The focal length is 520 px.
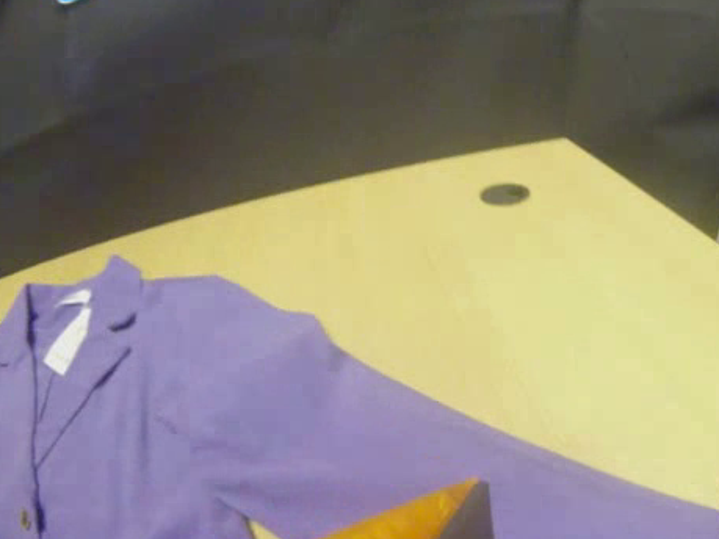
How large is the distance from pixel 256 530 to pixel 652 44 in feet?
2.242

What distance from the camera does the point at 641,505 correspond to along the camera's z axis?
0.192 meters

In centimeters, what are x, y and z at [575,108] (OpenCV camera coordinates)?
(26.7, -24.3, 58.1)

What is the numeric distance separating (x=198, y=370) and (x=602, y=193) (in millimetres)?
429

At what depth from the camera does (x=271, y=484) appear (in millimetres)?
261

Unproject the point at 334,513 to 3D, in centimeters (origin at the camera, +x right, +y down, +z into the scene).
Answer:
(-2.8, 13.9, 24.0)

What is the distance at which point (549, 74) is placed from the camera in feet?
1.855

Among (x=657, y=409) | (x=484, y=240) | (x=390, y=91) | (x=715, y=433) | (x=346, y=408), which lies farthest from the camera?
(x=390, y=91)

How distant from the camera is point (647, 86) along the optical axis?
0.524 metres

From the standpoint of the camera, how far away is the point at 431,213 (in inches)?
20.02

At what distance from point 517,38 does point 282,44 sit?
288 millimetres

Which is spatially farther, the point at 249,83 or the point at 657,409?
the point at 249,83

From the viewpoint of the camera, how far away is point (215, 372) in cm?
34.5

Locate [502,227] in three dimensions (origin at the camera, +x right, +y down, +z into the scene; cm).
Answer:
(13.2, -4.4, 45.2)

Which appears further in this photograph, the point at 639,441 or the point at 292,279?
the point at 292,279

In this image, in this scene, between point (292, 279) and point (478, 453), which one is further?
point (292, 279)

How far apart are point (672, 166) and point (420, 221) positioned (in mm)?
380

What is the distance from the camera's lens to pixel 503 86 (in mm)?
577

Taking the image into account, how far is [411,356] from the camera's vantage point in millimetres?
339

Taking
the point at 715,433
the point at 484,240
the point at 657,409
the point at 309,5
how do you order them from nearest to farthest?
the point at 715,433 → the point at 657,409 → the point at 484,240 → the point at 309,5

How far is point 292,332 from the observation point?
354mm

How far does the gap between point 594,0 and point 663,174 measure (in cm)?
29.4

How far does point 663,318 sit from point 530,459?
15.6cm
